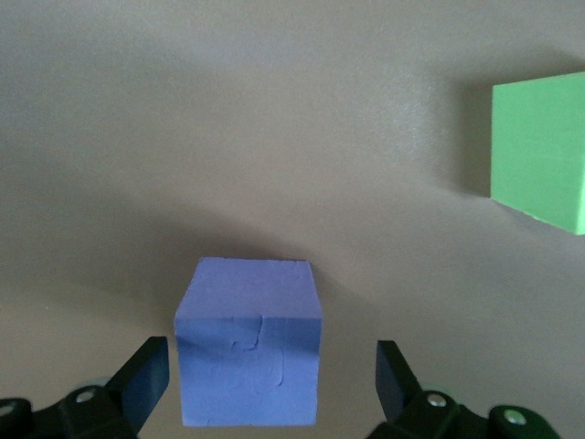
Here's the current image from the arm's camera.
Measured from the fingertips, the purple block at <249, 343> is 3 centimeters away.
